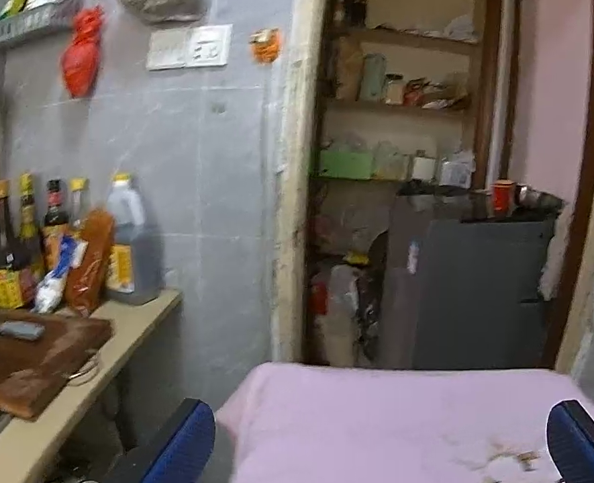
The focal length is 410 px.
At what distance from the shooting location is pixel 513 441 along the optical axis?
41.4 cm

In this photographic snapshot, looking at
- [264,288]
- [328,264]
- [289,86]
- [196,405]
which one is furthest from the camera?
[328,264]

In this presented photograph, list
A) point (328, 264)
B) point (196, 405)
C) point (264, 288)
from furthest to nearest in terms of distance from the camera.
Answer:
point (328, 264) > point (264, 288) > point (196, 405)

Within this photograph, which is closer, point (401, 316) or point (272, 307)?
point (272, 307)

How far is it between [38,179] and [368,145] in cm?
160.6

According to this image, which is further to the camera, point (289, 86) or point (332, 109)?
point (332, 109)

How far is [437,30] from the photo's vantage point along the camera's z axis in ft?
6.12

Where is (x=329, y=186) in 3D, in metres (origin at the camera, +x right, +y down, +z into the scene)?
(0.159, -0.275, 2.058)

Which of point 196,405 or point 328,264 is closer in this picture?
point 196,405

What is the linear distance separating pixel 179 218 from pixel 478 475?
27.99 inches

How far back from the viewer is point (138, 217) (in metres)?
0.77

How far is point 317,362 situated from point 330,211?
74.5 centimetres

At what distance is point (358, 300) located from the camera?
1.81 m

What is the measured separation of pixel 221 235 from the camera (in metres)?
0.84

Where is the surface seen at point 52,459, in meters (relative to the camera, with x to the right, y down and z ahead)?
(-0.313, 0.242, 0.385)

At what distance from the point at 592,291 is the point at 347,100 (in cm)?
150.8

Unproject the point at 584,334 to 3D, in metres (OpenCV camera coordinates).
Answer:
(0.683, 0.215, 0.799)

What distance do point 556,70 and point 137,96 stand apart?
4.641ft

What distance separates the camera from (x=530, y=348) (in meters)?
1.22

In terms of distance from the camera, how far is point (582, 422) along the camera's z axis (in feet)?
0.27

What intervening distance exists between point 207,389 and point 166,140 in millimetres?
567

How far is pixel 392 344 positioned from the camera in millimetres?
1492

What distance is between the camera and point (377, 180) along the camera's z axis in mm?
1990
